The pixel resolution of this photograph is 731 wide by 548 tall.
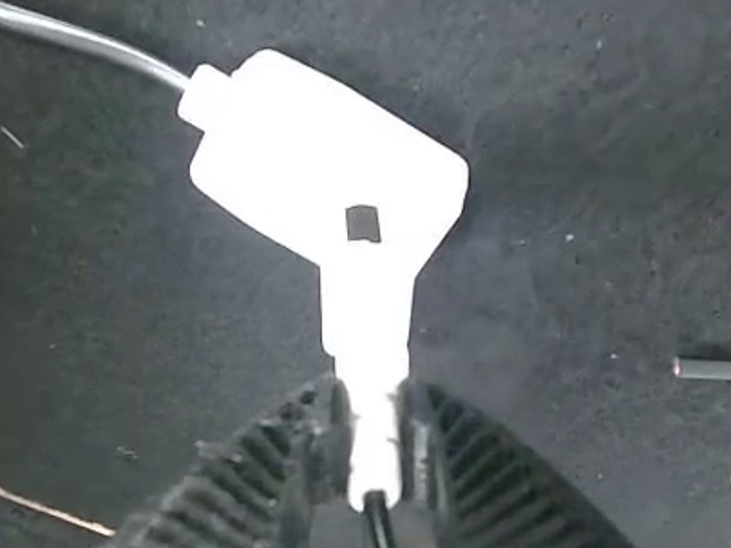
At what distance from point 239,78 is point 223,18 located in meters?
0.012

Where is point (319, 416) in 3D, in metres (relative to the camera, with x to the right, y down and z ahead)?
(-0.007, 0.021, 0.122)

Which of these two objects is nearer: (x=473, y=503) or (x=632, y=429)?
(x=473, y=503)

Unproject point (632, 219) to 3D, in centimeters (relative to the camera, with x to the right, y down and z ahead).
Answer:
(5.8, -1.2, 17.5)

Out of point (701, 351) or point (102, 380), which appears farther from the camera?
point (102, 380)

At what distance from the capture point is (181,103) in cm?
16.5

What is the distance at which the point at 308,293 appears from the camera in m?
0.195

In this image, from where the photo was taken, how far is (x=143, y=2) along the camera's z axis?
0.526 ft

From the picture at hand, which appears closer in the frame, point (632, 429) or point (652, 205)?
point (652, 205)

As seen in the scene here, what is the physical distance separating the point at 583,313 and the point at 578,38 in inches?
2.58

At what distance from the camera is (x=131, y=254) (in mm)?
193

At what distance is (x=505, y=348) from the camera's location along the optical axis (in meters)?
0.198

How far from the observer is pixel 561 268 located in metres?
0.184

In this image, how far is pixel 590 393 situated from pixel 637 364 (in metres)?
0.014

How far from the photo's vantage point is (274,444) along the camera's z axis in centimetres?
11.4

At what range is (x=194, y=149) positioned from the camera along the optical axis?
17.6 cm

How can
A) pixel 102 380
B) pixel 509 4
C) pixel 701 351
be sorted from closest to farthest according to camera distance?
pixel 509 4 < pixel 701 351 < pixel 102 380

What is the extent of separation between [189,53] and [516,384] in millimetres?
109

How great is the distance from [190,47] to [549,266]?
0.089 meters

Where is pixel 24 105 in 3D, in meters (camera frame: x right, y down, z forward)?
(-0.070, -0.034, 0.175)

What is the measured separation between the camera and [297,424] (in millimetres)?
119

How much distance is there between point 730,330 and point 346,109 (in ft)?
0.344

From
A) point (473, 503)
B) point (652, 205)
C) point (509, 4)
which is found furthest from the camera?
point (652, 205)
